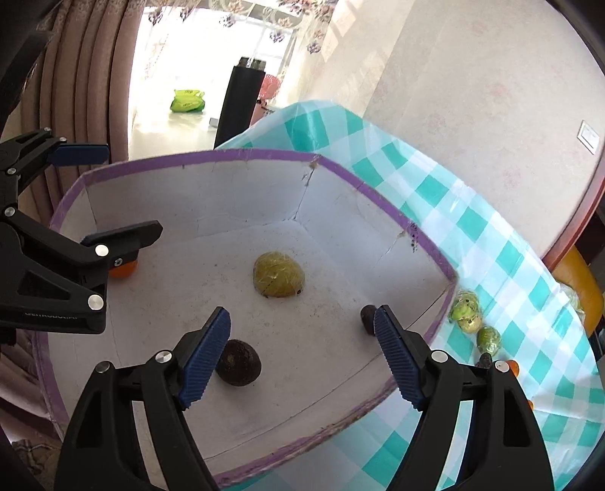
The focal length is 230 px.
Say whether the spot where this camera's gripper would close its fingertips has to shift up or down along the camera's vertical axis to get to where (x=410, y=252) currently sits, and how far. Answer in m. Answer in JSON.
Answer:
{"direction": "up", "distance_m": 0.035}

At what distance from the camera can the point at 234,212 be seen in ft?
0.992

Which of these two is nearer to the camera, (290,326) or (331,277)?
(290,326)

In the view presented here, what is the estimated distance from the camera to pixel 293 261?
27.2 cm

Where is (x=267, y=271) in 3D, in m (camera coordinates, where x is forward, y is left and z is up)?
(0.253, 0.041, -0.023)

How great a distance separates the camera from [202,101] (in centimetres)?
65.1

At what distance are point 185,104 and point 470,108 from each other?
1030mm

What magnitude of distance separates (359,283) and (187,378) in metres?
0.268

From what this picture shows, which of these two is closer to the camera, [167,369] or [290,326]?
[167,369]

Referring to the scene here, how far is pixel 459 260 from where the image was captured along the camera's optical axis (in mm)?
383

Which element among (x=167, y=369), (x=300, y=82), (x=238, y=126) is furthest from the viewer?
(x=300, y=82)

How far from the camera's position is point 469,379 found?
5.8 cm

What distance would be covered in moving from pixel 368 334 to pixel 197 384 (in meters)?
0.228

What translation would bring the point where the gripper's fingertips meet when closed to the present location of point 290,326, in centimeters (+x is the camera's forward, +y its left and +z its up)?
(11.0, 1.5, -4.4)

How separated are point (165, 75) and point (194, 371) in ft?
3.573

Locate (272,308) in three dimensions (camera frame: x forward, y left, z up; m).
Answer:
(0.249, 0.034, -0.063)

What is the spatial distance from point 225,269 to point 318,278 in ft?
0.386

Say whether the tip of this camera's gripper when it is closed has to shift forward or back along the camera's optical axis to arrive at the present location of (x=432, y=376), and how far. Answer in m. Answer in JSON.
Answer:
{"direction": "back", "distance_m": 0.067}

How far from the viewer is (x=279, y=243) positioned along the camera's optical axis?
0.327 m

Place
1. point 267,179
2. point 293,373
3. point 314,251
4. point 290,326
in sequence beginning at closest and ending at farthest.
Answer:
point 293,373
point 290,326
point 267,179
point 314,251

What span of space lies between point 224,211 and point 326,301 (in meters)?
0.175

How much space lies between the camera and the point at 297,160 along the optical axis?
294 millimetres

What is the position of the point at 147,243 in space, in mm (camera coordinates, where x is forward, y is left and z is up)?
(119, 95, 4)

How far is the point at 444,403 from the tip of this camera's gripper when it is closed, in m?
0.092

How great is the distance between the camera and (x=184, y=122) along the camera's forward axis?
0.557 metres

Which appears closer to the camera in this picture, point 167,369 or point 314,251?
point 167,369

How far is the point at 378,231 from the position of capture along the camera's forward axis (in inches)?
10.94
